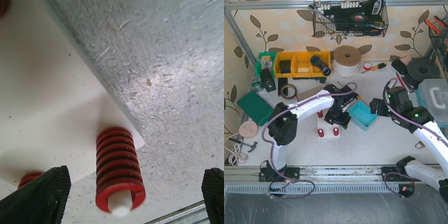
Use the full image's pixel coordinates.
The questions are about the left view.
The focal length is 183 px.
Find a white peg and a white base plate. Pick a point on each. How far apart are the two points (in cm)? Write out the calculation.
White peg: at (121, 205), depth ≈ 9.7 cm
White base plate: at (41, 107), depth ≈ 12.7 cm
Difference across the image ≈ 7.9 cm
Depth difference = 12.7 − 9.7 = 3.0 cm
Distance = √(difference across the image² + depth difference²) = √(7.9² + 3.0²) = 8.5 cm
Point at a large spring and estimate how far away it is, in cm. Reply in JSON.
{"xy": [117, 165], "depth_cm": 11.4}
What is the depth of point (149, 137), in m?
0.172
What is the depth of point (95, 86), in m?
0.126
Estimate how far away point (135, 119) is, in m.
0.159
